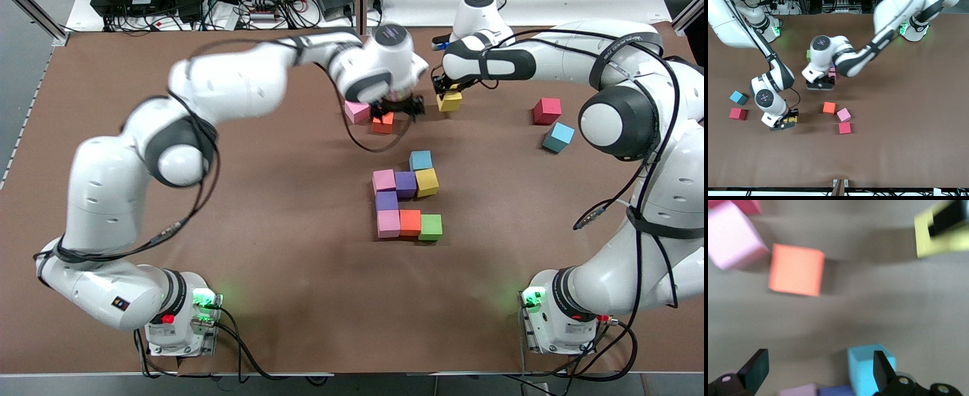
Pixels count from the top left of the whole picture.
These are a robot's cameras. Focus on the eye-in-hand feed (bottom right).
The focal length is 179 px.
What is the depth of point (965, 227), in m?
0.203
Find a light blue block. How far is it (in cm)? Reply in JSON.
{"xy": [868, 368], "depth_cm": 26.2}
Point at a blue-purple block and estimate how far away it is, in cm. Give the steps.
Pixel: (838, 392)
Endpoints: (817, 392), (853, 392)
Size in pixels = 853 - 817 = 36 px
Actual size: about 6.1 cm
Depth = focal length * actual size / size in pixels = 179 * 6.1 / 36 = 30.3 cm
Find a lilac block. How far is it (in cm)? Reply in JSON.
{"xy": [798, 392], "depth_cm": 29.9}
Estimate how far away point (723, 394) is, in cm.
8.9
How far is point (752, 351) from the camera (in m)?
0.293
